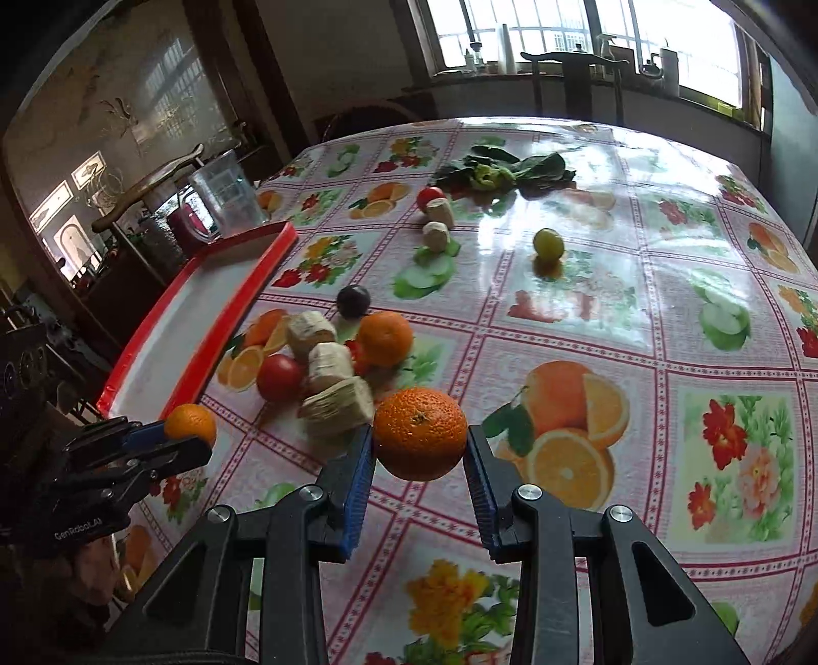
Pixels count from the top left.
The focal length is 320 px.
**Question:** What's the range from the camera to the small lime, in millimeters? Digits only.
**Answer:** 222

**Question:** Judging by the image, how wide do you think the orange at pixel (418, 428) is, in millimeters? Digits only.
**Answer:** 34

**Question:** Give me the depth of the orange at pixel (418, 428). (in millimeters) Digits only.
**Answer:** 103

